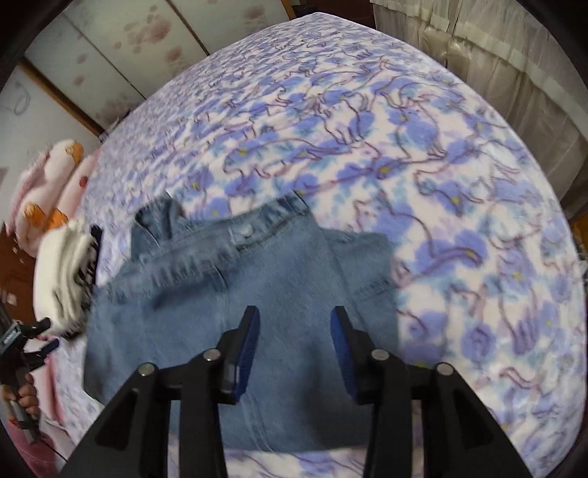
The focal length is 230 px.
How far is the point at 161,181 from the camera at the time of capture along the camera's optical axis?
0.401 metres

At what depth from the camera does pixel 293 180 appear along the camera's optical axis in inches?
10.95

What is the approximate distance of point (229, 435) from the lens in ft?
0.637

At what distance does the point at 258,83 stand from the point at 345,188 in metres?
0.393

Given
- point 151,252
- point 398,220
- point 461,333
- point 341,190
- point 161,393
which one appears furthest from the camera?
point 151,252

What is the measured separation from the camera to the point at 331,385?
0.606ft

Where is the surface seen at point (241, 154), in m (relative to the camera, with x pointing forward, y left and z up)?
(0.327, 0.085, 0.154)

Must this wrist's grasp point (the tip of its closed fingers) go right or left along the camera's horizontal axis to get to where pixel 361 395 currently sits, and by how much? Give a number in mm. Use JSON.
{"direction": "right", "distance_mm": 22}

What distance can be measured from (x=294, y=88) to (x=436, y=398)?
0.479 meters

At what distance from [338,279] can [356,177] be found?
0.402ft

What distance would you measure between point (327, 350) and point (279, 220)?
153mm

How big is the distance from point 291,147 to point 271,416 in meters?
0.339

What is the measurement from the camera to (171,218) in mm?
298

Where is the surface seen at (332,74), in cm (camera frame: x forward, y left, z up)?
(33.7, -7.2, 34.7)

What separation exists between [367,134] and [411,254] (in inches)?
6.81

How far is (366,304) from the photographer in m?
0.195

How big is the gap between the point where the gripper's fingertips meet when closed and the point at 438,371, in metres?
0.085

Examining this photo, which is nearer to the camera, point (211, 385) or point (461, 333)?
point (211, 385)

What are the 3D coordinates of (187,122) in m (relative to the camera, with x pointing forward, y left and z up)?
(0.474, 0.284, 0.340)

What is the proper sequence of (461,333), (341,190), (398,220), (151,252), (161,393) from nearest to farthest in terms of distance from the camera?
(161,393) → (461,333) → (398,220) → (341,190) → (151,252)

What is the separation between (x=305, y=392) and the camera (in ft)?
0.626

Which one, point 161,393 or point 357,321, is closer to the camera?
point 161,393

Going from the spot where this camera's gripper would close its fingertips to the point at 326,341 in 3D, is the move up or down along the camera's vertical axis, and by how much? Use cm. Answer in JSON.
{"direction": "down", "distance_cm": 4.8}

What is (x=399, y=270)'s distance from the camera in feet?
0.659

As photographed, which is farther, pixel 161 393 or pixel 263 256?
pixel 263 256

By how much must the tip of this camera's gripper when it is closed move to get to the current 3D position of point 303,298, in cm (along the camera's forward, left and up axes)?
(9.4, -0.7, -1.0)

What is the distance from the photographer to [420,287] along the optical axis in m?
0.188
